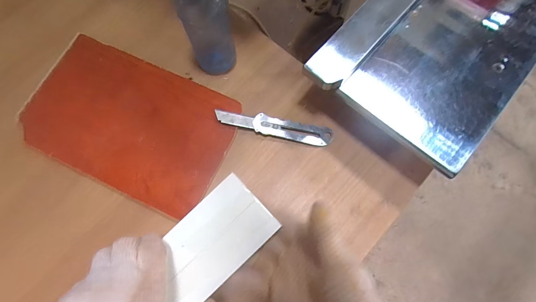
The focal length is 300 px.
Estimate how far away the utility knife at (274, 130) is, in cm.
45.1
